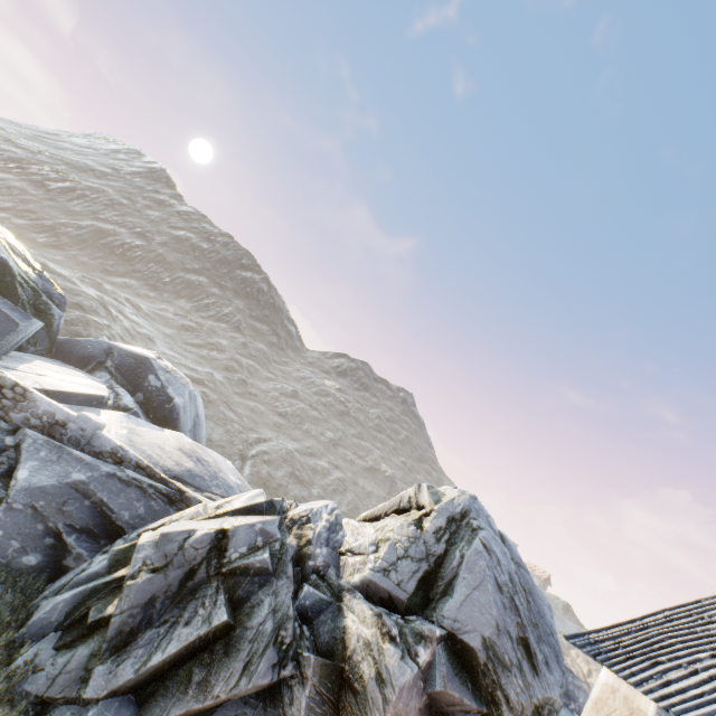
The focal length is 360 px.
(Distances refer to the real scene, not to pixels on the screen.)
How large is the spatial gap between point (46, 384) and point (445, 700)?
15.8 meters

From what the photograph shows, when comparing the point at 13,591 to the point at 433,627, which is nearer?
the point at 433,627

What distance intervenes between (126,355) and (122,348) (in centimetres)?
49

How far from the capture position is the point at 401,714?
579 cm

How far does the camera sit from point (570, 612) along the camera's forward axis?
229ft

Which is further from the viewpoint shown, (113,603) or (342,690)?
(113,603)

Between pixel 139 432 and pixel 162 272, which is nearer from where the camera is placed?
pixel 139 432

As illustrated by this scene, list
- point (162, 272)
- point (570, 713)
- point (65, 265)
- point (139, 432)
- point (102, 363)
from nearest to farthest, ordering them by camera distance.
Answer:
point (570, 713) → point (139, 432) → point (102, 363) → point (65, 265) → point (162, 272)

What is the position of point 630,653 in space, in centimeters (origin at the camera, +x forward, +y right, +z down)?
(736, 560, 609)

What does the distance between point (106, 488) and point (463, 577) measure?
30.8 feet

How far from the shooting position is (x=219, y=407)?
4303cm

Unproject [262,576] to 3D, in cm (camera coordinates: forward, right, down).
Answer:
(760, -203, 464)

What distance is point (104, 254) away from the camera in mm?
69625

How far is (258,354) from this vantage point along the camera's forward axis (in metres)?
79.1

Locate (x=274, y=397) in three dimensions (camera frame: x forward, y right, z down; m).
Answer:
(63.38, -14.75, 7.03)

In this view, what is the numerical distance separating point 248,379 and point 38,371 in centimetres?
4833

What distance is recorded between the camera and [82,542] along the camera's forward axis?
9.09 meters

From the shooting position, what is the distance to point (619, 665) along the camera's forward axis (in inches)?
282

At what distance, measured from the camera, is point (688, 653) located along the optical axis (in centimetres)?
720

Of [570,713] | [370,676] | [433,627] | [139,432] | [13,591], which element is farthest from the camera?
[139,432]

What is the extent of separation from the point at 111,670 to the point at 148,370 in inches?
655

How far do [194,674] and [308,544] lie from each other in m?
2.97

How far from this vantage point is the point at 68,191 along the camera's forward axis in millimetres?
73062
